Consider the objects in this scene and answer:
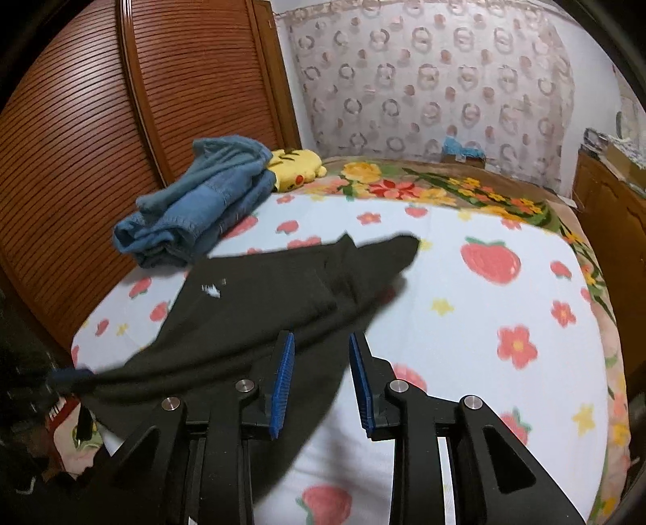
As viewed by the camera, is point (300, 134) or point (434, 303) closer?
point (434, 303)

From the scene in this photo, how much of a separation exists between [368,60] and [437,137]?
0.715 m

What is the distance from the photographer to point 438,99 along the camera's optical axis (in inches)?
48.61

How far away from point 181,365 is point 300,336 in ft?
0.323

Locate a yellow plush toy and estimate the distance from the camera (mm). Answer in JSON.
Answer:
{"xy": [297, 166], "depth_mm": 970}

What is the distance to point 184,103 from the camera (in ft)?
2.163

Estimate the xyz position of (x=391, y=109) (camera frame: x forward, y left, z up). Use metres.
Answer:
(1.432, -0.453, 1.138)

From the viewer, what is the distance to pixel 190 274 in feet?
0.888

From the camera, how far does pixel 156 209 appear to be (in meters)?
0.269

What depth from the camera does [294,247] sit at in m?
0.286

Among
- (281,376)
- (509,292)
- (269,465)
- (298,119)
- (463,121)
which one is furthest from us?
(298,119)

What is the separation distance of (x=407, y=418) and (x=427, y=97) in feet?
5.941

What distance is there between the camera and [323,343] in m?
0.186

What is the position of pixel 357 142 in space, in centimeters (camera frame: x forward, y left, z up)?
(170.1, -23.9, 99.2)

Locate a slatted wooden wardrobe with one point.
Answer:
(81,162)

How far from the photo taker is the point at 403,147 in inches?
61.72

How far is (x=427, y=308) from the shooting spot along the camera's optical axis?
19.4 centimetres

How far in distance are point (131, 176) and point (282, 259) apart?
703 mm

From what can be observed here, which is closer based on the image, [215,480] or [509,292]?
[215,480]

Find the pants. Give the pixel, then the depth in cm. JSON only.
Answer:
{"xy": [263, 291], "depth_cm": 23.4}
